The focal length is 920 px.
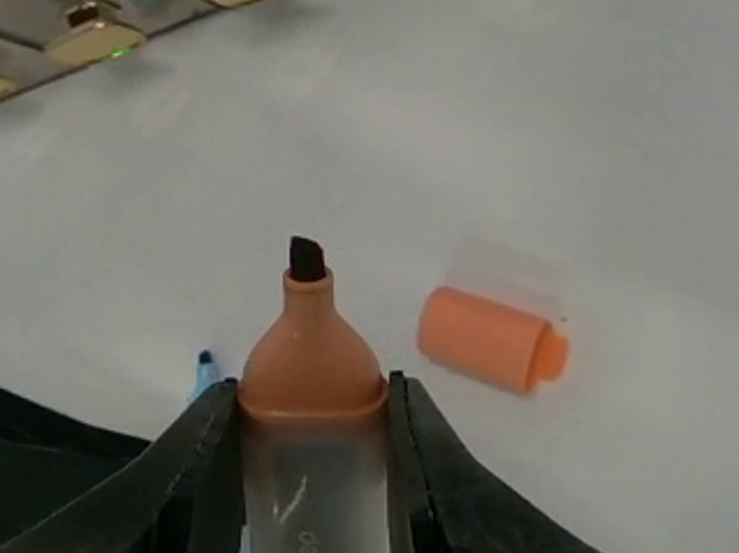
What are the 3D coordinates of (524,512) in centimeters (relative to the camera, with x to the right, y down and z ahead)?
(1.5, 2.4, 9.1)

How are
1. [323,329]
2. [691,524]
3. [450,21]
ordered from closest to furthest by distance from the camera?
[323,329], [691,524], [450,21]

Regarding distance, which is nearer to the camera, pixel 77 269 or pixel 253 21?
pixel 253 21

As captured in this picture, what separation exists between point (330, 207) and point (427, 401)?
0.203 metres

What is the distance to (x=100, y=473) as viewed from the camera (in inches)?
7.18

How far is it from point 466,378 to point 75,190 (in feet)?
0.671

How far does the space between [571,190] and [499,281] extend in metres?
0.036

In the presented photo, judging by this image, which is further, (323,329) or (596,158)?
(596,158)

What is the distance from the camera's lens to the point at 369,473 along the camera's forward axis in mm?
142

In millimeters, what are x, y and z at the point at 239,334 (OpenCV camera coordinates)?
(-49, 22, 347)

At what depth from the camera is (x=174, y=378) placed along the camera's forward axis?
1.189 ft

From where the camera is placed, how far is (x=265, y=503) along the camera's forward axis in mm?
143

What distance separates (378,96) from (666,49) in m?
0.099

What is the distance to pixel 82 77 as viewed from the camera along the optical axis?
1.325 ft

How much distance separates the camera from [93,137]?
15.65 inches

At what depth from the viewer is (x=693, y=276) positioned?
26.3 centimetres

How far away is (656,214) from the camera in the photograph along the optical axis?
27.0cm

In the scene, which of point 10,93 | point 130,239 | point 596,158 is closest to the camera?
point 596,158

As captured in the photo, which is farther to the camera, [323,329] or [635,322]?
[635,322]

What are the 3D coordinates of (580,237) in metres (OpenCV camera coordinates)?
(0.064, -0.012, 0.282)

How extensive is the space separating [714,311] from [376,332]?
111 mm

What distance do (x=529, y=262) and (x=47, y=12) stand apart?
20.6 centimetres

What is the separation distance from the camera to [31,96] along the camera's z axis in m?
0.421
